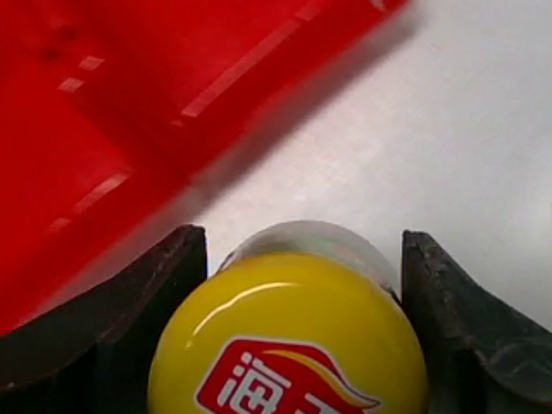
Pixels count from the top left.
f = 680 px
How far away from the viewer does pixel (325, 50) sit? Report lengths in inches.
about 10.7 inches

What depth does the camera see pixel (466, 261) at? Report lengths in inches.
about 11.2 inches

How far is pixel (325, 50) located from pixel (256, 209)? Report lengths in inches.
about 3.0 inches

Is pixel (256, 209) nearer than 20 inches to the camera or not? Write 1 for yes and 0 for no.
1

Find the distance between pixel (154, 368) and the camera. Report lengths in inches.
about 3.8 inches

